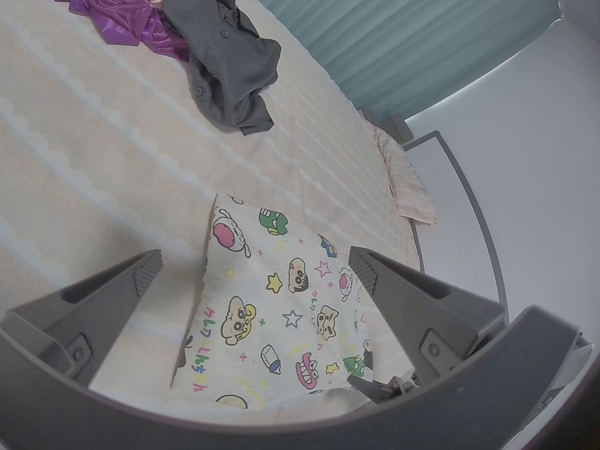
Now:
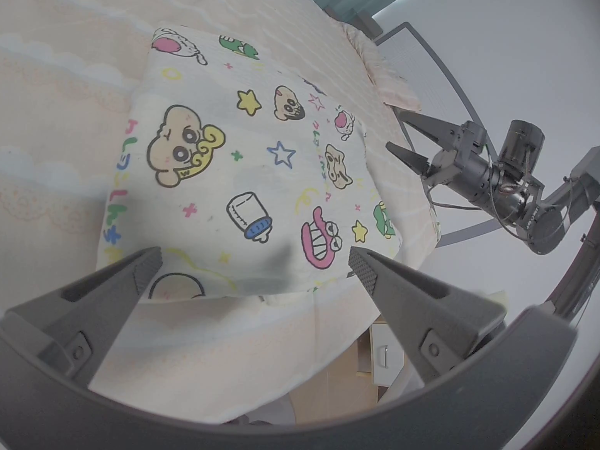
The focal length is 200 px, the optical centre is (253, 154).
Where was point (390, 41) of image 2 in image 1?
[418, 148]
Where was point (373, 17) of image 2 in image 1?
[405, 121]
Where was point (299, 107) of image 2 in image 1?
[305, 277]
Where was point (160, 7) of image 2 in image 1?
[223, 167]
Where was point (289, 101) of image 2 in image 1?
[299, 273]
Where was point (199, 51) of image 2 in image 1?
[245, 241]
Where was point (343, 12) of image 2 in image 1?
[378, 113]
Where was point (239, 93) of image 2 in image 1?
[269, 277]
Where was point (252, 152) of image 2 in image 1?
[270, 319]
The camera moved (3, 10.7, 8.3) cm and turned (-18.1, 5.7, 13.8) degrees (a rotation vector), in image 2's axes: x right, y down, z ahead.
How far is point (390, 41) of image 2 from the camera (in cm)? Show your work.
Match in image 1: (418, 148)
Lens distortion: too large to triangulate
Estimated depth ≈ 120.5 cm
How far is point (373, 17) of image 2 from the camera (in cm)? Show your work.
Match in image 1: (405, 121)
Lens distortion: too large to triangulate
Estimated depth ≈ 136.7 cm
